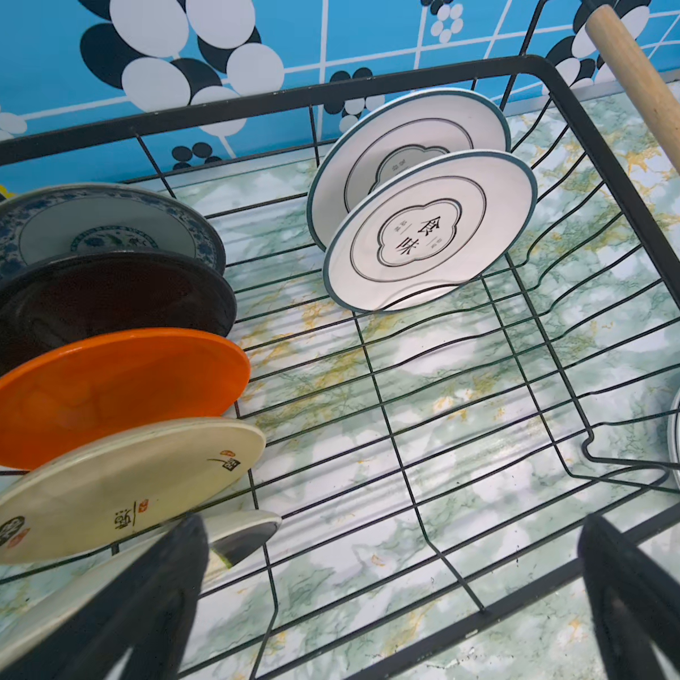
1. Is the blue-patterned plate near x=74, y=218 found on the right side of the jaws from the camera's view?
No.
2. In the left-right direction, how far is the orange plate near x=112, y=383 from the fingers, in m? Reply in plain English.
The left/right gap between the gripper fingers and the orange plate near x=112, y=383 measures 0.178 metres left.
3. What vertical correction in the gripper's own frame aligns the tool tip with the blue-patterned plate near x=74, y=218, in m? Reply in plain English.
In the end effector's frame, the vertical correction needed to align with the blue-patterned plate near x=74, y=218 is 0.029 metres up.
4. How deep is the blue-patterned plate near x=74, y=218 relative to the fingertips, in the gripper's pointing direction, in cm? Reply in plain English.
The gripper's remaining advance to be level with the blue-patterned plate near x=74, y=218 is 19.2 centimetres.
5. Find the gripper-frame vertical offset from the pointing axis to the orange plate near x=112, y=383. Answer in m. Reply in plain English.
The TCP, moving up or down in the gripper's own frame to center on the orange plate near x=112, y=383, needs to go 0.059 metres down.
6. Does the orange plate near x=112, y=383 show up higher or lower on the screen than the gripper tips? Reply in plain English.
The orange plate near x=112, y=383 is higher in the image.
